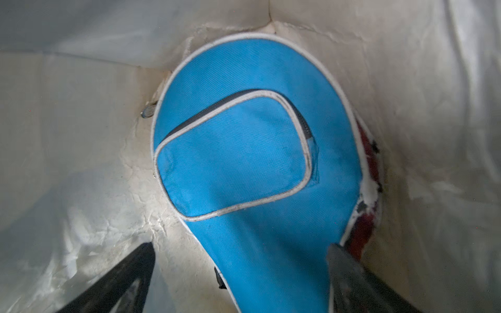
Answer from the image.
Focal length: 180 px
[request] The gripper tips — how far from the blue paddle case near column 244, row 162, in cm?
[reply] 6.1
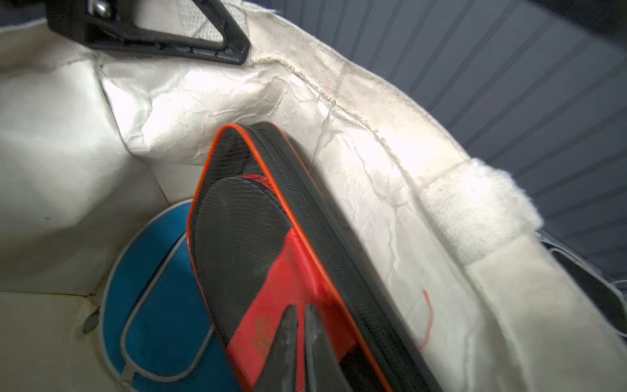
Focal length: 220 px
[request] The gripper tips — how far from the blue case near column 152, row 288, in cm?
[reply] 22.0
